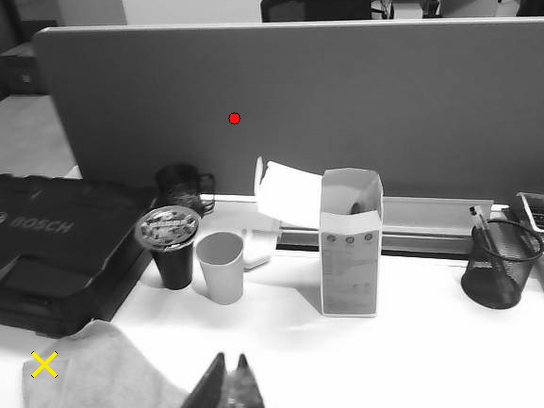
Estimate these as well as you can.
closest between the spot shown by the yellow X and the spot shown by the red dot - the spot shown by the yellow X
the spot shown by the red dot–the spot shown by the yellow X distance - 0.475 m
